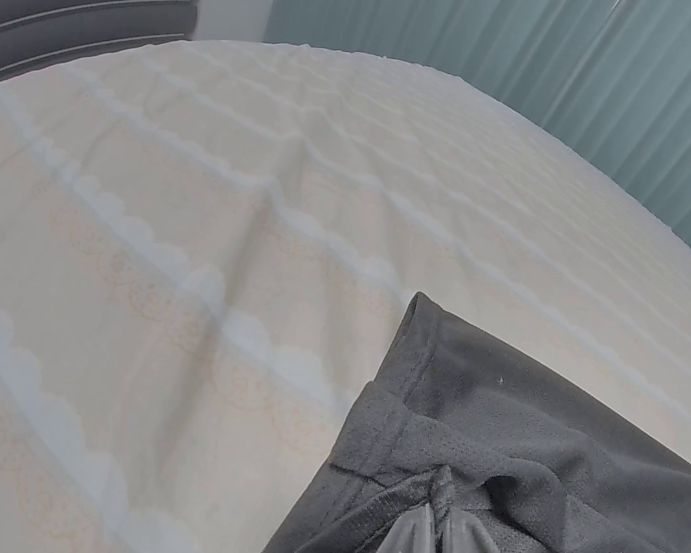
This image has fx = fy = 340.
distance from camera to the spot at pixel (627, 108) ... 100.9 cm
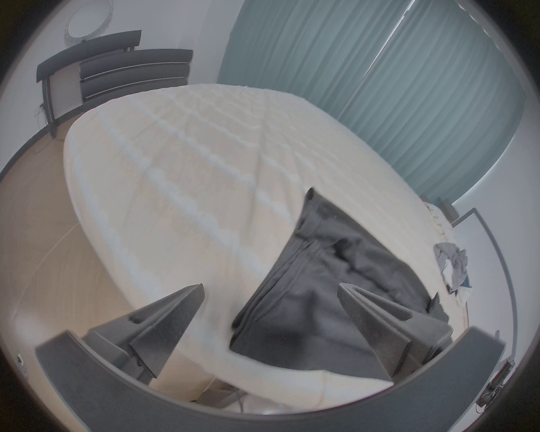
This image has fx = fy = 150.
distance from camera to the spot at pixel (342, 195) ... 27.2 cm
